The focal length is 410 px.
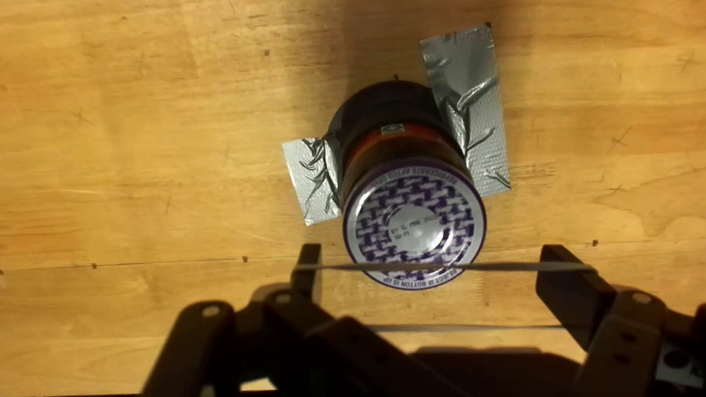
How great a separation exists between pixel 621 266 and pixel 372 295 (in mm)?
211

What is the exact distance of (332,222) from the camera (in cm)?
33.6

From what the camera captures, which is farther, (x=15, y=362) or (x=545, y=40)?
(x=15, y=362)

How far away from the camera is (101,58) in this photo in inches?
11.44

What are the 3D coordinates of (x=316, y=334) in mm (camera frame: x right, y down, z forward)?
(-8, 31, 91)

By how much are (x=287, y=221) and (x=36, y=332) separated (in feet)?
0.902

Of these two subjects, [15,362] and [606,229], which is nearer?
[606,229]

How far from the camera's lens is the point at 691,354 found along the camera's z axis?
11.0cm

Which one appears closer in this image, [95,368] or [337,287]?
[337,287]

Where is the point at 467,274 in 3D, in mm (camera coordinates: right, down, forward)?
(97, 65, 347)

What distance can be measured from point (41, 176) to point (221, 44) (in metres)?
0.187

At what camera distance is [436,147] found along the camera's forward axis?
0.630ft

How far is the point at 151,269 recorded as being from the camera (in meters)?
0.358

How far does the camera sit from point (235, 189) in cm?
32.7

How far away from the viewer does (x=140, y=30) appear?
0.927 ft

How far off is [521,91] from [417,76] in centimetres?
7.5

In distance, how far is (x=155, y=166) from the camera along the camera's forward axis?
0.321 metres
